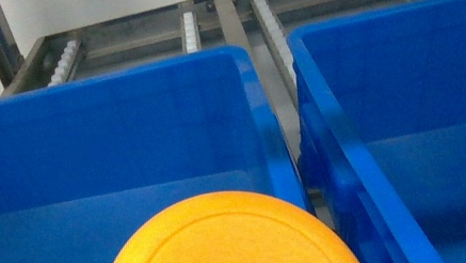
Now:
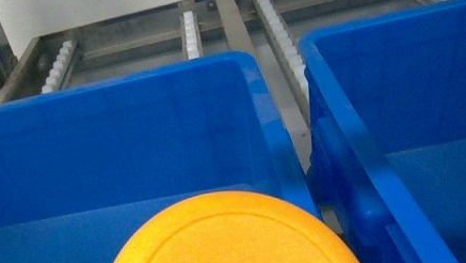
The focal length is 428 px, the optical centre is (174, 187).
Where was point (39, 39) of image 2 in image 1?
[45, 38]
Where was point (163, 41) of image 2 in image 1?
[164, 40]
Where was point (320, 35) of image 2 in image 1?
[307, 31]
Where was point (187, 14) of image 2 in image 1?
[186, 15]
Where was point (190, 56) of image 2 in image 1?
[189, 52]
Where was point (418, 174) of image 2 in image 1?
[399, 160]
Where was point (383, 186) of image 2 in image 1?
[354, 158]
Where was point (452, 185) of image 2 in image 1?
[430, 169]
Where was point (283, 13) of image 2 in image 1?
[278, 13]
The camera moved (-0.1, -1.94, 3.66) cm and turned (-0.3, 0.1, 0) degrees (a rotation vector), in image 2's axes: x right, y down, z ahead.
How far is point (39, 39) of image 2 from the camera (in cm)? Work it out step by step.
Match in image 1: (45, 38)
Lens distortion: small
Corrected for the turn = (45, 38) rotated by (0.3, -0.1, 0) degrees = (44, 35)
Disparity in x = 44 - 39 = 5 px, too small to triangulate
Depth by eye ≈ 104.0 cm
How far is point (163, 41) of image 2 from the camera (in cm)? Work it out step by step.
Match in image 1: (164, 40)
Lens distortion: small
Corrected for the turn = (164, 40) rotated by (0.3, -0.1, 0) degrees = (163, 37)
Disparity in y = 37 - 41 = -4 px, too small to triangulate
Depth by eye ≈ 102.8 cm
